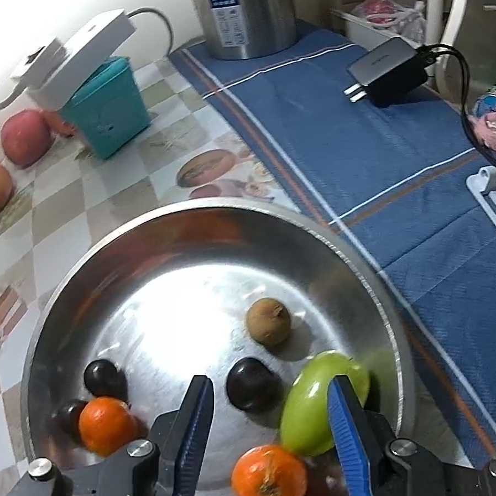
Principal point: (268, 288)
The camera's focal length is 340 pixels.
Query: quick one: x, y, z of the small brown longan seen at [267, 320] from the camera in mm? axes x right, y up, z backward.
Result: (0, -12, -181)
